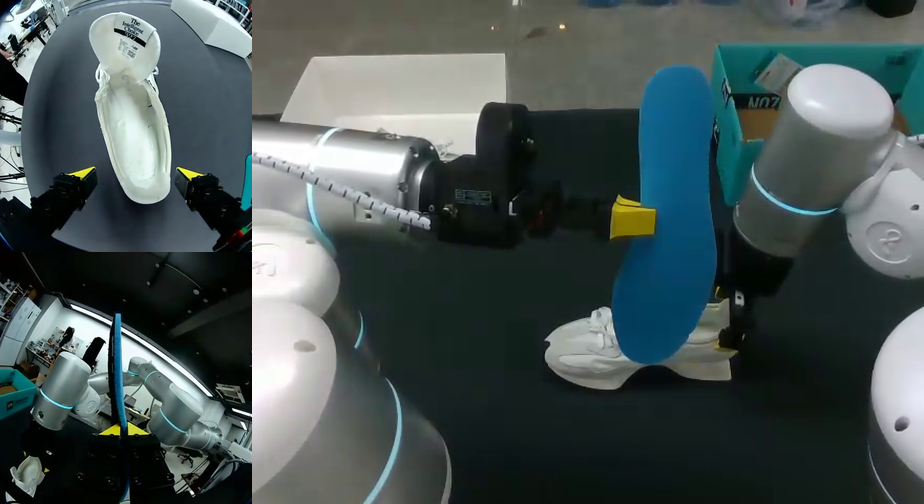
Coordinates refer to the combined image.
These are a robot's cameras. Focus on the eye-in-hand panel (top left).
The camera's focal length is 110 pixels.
Q: Guess how far the surface at <94, 199> is from the lens. Reply in plain English.
A: That's 0.194 metres.
Q: How far do you reckon the surface at <171, 218> is from the surface at <88, 181>? Reply in plain English.
A: Straight line: 0.222 metres.
Q: For this image, determine the depth of the surface at <171, 218>. Reply in plain English.
A: About 0.167 metres.
Q: Give me the depth of the surface at <224, 155>. Reply in plain English.
A: Approximately 0.177 metres.
